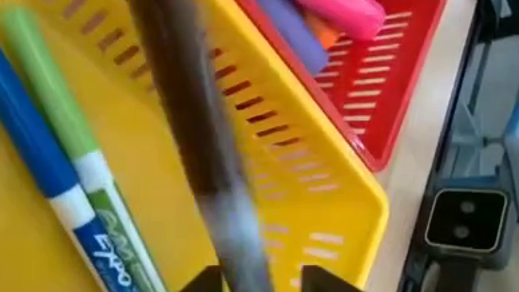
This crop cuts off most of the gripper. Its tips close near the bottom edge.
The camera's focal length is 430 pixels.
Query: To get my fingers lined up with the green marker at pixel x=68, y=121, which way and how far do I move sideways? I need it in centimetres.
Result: The left/right displacement of the green marker at pixel x=68, y=121 relative to the tool tip is 5.7 cm to the left.
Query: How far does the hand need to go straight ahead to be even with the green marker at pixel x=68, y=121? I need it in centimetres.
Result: Measured along the approach axis, the fingertips are short of the green marker at pixel x=68, y=121 by 4.0 cm.
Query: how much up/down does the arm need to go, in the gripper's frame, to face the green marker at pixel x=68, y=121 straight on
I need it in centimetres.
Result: On the wrist cam picture, the green marker at pixel x=68, y=121 is away from where the fingers aim, vertically, by 3.4 cm up.
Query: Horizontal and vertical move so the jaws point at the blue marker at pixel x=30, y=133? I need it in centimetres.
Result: Pointing the fingers straight at the blue marker at pixel x=30, y=133 calls for a shift of 6.7 cm to the left and 3.2 cm up.
